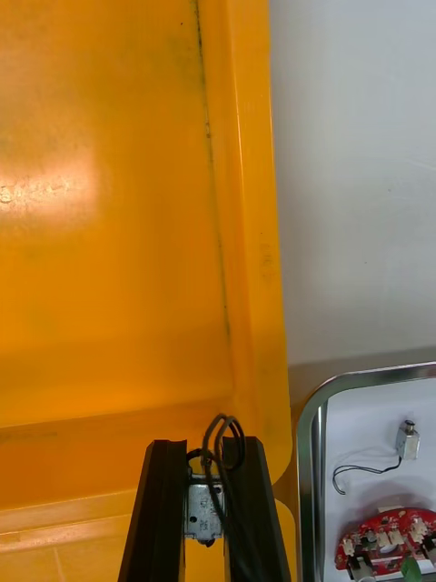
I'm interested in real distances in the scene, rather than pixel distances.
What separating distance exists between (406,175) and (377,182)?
0.064 ft

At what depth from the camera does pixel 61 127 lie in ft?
0.660

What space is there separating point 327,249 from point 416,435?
159mm

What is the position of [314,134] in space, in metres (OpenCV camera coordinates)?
(0.064, -0.090, 0.215)

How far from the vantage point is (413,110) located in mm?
216

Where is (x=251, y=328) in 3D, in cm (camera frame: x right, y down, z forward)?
(2.0, 2.2, 17.0)

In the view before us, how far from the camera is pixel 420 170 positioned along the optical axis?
0.740 ft

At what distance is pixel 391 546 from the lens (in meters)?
0.298

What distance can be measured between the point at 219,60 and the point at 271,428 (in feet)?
0.590

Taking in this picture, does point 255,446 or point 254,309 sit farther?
point 254,309

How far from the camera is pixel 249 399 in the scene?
197 mm

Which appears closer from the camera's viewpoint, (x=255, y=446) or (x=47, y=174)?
(x=255, y=446)

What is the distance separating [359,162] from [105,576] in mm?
360

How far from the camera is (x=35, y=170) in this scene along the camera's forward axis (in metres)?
0.205

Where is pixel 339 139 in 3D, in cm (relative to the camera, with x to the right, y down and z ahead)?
(7.9, -8.7, 21.7)

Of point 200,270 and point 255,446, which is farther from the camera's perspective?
point 200,270

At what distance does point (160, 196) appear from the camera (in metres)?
0.215

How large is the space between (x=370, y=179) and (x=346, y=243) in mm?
42

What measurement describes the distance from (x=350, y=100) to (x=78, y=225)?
179 mm

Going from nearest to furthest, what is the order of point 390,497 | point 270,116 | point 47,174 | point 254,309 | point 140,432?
point 270,116
point 254,309
point 47,174
point 140,432
point 390,497

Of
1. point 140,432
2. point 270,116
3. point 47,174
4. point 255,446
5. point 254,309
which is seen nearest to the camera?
point 255,446

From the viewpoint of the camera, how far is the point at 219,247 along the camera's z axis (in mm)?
226

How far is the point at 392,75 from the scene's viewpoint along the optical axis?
0.689 feet
